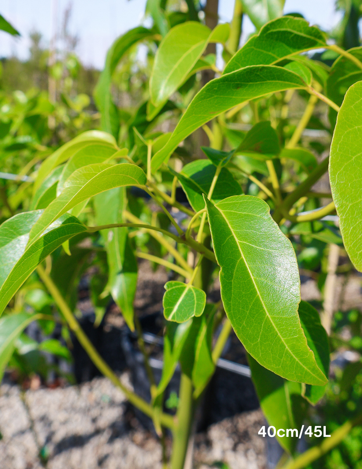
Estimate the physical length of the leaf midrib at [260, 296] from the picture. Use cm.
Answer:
Approximately 12.4 cm
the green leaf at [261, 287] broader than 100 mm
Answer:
No
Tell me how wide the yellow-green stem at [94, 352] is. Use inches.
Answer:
Approximately 0.4 in
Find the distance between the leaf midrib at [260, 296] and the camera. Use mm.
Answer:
Approximately 257 mm
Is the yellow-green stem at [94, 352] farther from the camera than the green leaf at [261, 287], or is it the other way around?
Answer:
The yellow-green stem
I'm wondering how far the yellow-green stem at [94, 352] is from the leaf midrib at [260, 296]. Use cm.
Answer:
Approximately 38.0 cm
